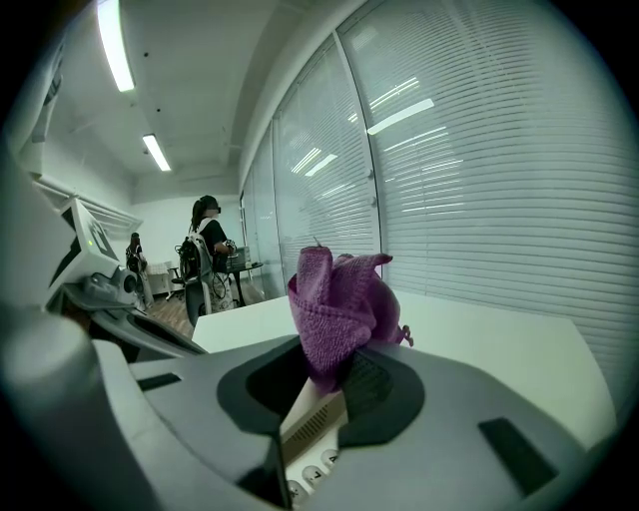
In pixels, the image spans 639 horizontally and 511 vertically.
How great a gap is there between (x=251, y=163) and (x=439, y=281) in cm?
288.9

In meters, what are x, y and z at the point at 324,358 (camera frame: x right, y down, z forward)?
(0.003, 0.055, 0.073)

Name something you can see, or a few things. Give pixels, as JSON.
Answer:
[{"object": "beige handset", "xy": [311, 426]}]

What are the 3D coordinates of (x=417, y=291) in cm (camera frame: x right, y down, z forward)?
(33.0, 11.7, 45.0)

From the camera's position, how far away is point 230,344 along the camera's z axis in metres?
0.263

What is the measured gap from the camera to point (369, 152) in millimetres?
482

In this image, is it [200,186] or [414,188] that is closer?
[414,188]

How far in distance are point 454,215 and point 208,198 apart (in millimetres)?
1895

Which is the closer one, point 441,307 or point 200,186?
point 441,307

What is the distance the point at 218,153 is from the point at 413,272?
185.12 inches

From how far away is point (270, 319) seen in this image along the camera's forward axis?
14.88 inches

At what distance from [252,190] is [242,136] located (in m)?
1.671

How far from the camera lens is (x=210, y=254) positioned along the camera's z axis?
48.91 inches

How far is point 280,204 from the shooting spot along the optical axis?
132.6 centimetres

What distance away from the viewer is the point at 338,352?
71 millimetres

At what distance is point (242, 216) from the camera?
393.7 cm

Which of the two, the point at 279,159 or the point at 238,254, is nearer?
the point at 279,159

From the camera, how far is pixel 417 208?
0.415 meters
